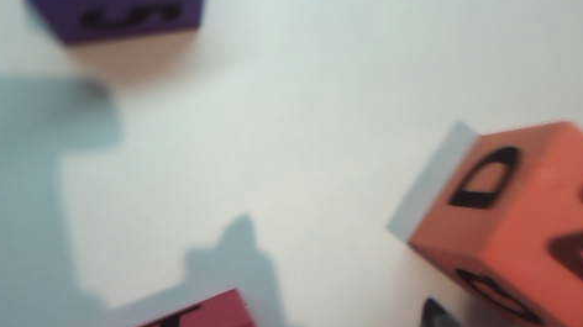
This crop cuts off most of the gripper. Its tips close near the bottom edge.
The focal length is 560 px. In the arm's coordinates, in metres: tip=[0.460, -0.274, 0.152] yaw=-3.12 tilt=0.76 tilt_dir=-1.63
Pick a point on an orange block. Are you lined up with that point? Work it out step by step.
Orange block: pixel (531, 225)
Spot straight below the gripper: (202, 275)
Offset right in the picture ≈ 0.091 m
Offset up in the picture ≈ 0.019 m
Picture right, in the arm's axes = (cos(yaw), sin(yaw)) = (cos(-3.12), sin(-3.12)) = (-1.000, -0.022)
Picture up, in the arm's axes = (-sin(yaw), cos(yaw)) = (0.022, -1.000)
Move = offset right × picture right + offset up × picture up = 0.091 × (-1.000, -0.022) + 0.019 × (0.022, -1.000) = (-0.091, -0.021) m
New position = tip + move = (0.460, -0.274) + (-0.091, -0.021) = (0.369, -0.295) m
Length of the move = √((-0.091)² + (-0.021)²) = 0.093 m
Lined up (within 0.02 m)? 0.093 ≥ 0.02, so no
